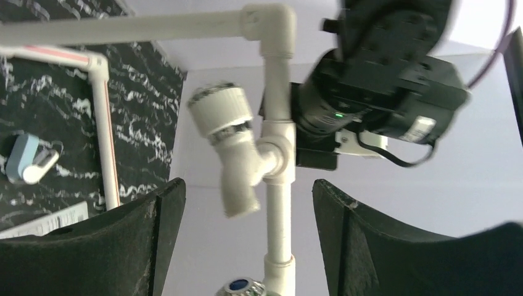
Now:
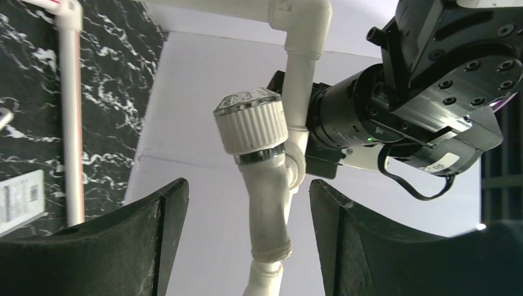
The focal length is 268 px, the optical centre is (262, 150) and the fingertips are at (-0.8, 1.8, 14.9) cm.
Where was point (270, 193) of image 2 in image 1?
[236, 162]
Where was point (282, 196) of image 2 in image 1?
[249, 164]
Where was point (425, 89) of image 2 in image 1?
[358, 54]
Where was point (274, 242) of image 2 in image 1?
[239, 198]
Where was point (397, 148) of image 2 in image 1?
[373, 123]
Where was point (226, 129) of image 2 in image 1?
[196, 116]
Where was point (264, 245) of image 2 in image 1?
[231, 202]
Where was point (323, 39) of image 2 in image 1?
[290, 38]
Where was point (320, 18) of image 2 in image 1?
[283, 21]
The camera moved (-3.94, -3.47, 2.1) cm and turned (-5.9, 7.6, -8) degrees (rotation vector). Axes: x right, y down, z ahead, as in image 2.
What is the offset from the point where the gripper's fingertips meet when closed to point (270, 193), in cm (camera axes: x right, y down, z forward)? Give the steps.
In image 1: (236, 162)
Lens distortion: small
Corrected for the turn = (236, 162) rotated by (5.9, -7.6, 8) degrees = (200, 128)
Parallax in x = 200 - 270 = -70 px
Pixels from centre = 200 - 262 = -62 px
Depth = (focal length · move right - pixels from centre · move ahead) / parallax = (268 · (-3.94) - (-62) · 2.1) / (-70) = (-1055.92 - (-130.2)) / (-70) = -925.72 / (-70) = 13.2 cm
Right of the camera = (x - centre x) · depth / focal length = (270 - 262) · 13.2 / 268 = 0.4 cm
Down from the camera = (y - centre y) · depth / focal length = (193 - 150) · 13.2 / 268 = 2.1 cm
Offset = (right, down, depth) - fingertips = (0.4, 2.1, 13.2) - (-0.8, 1.8, 14.9) = (1.2, 0.3, -1.7) cm
If I closed now, would that point be between the fingertips? maybe
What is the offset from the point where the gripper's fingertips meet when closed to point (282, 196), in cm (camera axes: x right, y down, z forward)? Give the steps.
In image 1: (249, 164)
Lens distortion: small
Corrected for the turn = (249, 164) rotated by (5.9, -7.6, 8) degrees = (213, 132)
Parallax in x = 213 - 282 = -69 px
Pixels from centre = 213 - 262 = -49 px
Depth = (focal length · move right - pixels from centre · move ahead) / parallax = (268 · (-3.94) - (-49) · 2.1) / (-69) = (-1055.92 - (-102.9)) / (-69) = -953.02 / (-69) = 13.8 cm
Right of the camera = (x - centre x) · depth / focal length = (282 - 262) · 13.8 / 268 = 1.0 cm
Down from the camera = (y - centre y) · depth / focal length = (196 - 150) · 13.8 / 268 = 2.4 cm
Offset = (right, down, depth) - fingertips = (1.0, 2.4, 13.8) - (-0.8, 1.8, 14.9) = (1.8, 0.6, -1.1) cm
If I closed now, would that point be between the fingertips? yes
